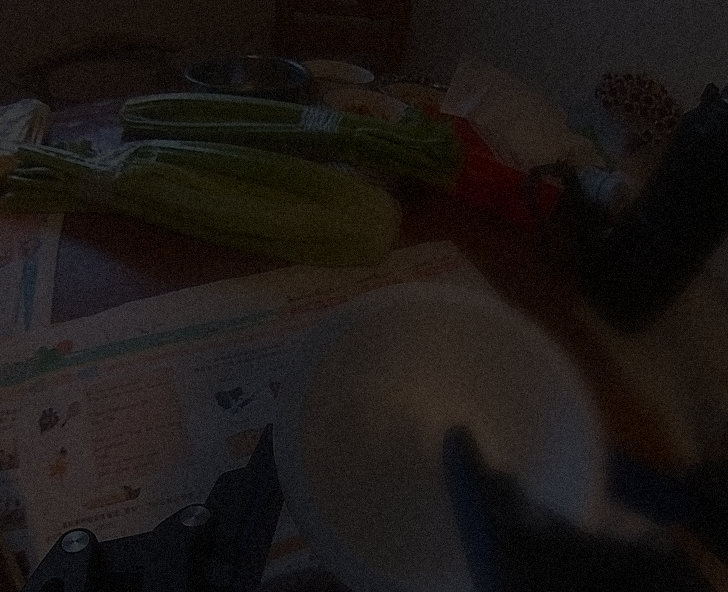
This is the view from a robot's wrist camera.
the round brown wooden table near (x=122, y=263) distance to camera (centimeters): 30
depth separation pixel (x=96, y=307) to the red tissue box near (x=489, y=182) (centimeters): 16
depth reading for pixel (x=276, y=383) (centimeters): 26
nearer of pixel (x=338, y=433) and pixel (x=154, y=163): pixel (x=338, y=433)
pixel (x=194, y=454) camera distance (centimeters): 21
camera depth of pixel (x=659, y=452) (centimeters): 28
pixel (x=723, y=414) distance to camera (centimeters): 31
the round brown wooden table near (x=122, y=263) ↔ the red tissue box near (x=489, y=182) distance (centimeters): 36
